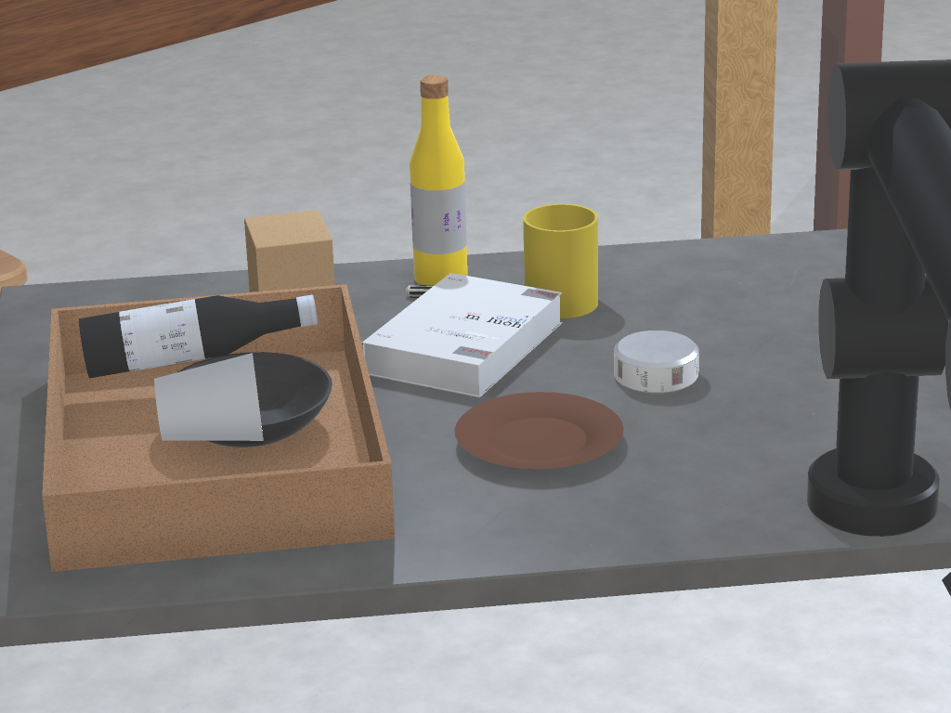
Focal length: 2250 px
- width (the cup located at (210, 402)): 0.1 m
